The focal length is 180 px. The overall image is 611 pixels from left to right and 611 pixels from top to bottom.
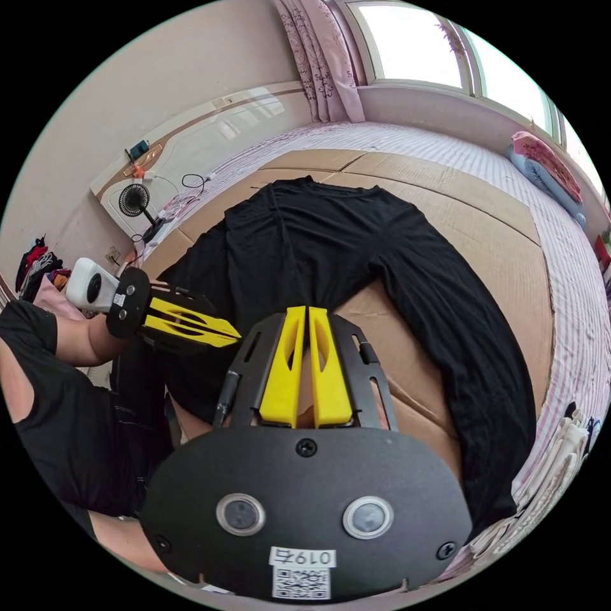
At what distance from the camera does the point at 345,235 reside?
1.111ft

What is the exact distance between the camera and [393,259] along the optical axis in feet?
0.92

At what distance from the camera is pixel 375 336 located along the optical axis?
0.24m

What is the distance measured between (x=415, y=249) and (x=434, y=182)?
36.8 cm

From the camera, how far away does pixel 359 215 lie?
362 mm

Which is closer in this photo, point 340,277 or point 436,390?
point 436,390

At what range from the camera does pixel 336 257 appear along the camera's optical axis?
1.023 feet

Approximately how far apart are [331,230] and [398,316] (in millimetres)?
230

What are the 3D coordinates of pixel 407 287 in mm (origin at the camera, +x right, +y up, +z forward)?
(157, 35, 250)

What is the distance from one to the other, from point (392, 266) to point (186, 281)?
1.572ft

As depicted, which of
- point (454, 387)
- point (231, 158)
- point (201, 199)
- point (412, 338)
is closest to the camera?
point (454, 387)

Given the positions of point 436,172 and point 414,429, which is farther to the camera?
point 436,172

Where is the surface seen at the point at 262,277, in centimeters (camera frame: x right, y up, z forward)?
(-8.3, 6.3, 33.1)

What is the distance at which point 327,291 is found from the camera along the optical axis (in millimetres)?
278

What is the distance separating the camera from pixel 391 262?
0.913 ft

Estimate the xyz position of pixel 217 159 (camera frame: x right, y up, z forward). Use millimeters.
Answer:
(-712, 1203, 1013)

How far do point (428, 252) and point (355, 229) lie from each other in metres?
0.15

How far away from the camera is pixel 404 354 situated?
0.693 feet

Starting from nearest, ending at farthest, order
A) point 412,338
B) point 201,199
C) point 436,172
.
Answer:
point 412,338
point 436,172
point 201,199

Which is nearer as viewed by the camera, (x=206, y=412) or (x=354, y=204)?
(x=206, y=412)

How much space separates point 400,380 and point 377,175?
612 millimetres

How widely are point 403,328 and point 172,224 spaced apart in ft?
3.69

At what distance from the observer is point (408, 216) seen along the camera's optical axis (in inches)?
12.78
